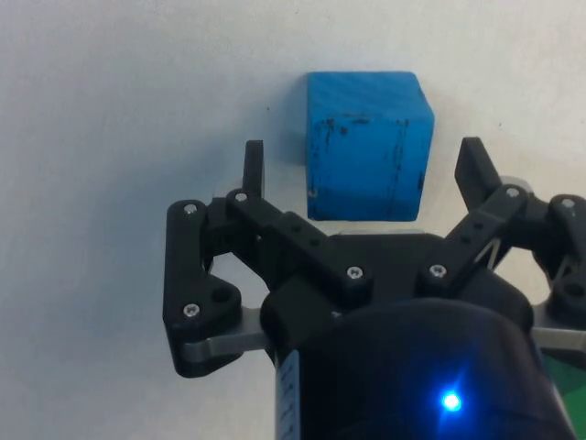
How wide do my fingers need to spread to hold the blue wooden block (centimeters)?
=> 4.8 centimeters
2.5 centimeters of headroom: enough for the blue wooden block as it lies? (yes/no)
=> No
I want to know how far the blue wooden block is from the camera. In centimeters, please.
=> 21.7 centimeters
